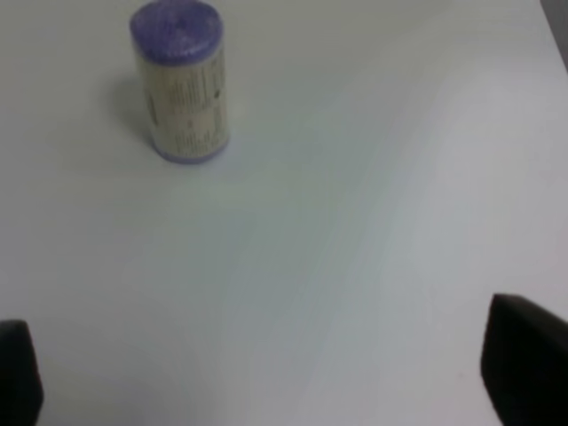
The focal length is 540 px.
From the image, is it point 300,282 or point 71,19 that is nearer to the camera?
point 300,282

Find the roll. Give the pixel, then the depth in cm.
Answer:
(182, 82), 37.7 cm

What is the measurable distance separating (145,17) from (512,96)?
1.117ft

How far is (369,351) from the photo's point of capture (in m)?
0.375

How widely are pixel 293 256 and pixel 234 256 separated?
0.044 metres

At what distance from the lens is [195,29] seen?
0.366 metres

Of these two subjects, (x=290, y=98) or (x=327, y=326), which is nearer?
(x=327, y=326)

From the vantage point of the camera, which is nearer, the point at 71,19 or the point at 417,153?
the point at 417,153

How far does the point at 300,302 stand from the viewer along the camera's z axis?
392 mm

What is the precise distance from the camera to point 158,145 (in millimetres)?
446

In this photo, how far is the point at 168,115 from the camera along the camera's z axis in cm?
40.5

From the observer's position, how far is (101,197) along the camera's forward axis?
0.432 meters

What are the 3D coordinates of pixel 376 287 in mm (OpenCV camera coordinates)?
(64, 47, 401)

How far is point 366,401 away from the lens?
35.6 cm

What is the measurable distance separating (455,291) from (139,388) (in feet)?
0.758

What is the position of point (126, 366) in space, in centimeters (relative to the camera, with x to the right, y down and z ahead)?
(-10.7, 9.4, 36.1)

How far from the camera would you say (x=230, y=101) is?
0.496 m

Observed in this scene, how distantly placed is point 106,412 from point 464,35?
0.478 m
